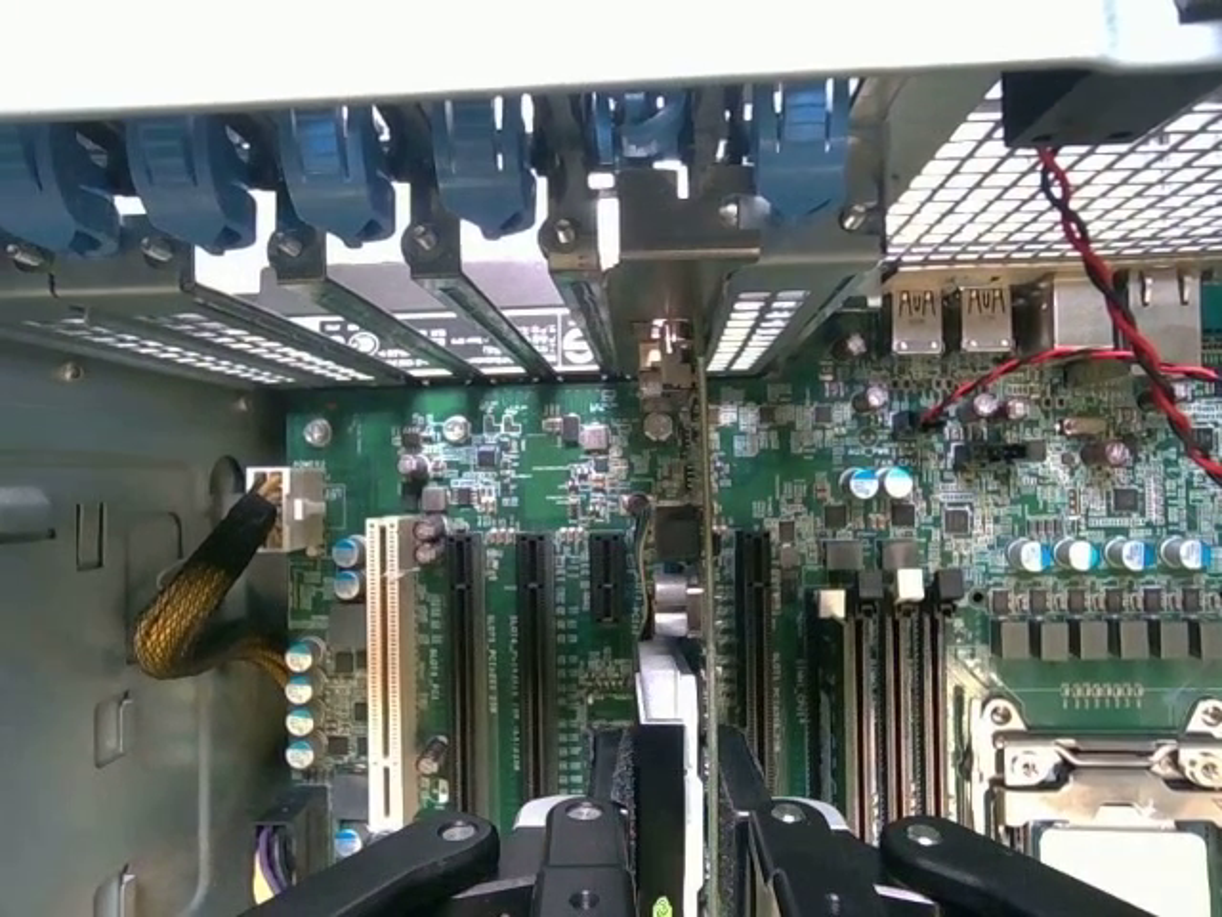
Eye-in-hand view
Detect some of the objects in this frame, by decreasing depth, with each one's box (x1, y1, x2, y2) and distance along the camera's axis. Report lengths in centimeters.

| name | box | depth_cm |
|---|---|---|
| green motherboard | [288, 353, 1222, 827] | 20.8 |
| blue plastic latch | [0, 124, 118, 256] | 9.9 |
| blue plastic latch | [586, 92, 689, 166] | 9.9 |
| blue plastic latch | [126, 117, 256, 254] | 9.7 |
| blue plastic latch | [432, 96, 537, 239] | 9.6 |
| blue plastic latch | [277, 105, 395, 248] | 9.5 |
| blue plastic latch | [752, 80, 850, 220] | 9.1 |

